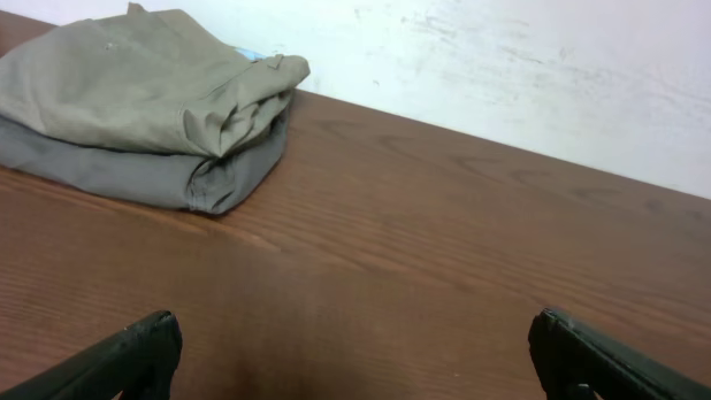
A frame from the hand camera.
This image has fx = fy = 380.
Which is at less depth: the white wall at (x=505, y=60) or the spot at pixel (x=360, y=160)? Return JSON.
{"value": "spot at pixel (x=360, y=160)"}
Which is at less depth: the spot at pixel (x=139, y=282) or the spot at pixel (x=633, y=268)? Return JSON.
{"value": "spot at pixel (x=139, y=282)"}
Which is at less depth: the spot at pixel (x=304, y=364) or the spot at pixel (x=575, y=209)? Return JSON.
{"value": "spot at pixel (x=304, y=364)"}
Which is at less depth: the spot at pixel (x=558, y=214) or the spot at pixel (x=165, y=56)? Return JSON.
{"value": "spot at pixel (x=165, y=56)"}
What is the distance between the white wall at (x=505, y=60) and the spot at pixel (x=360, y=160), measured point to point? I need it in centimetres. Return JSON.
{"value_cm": 27.7}
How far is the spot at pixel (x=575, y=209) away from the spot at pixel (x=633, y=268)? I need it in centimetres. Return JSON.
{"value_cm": 10.6}
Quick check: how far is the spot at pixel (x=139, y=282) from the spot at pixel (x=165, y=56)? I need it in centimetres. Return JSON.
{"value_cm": 27.2}
